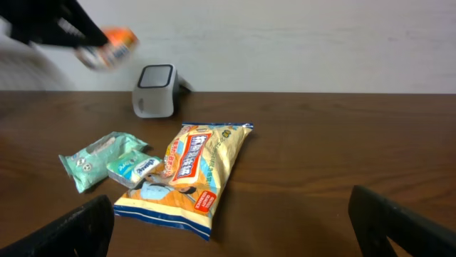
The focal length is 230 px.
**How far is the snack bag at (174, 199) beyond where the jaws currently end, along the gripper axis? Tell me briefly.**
127 mm forward.

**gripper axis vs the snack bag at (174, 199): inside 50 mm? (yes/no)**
no

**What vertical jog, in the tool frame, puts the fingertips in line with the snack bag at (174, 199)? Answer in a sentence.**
Move 107 mm down.

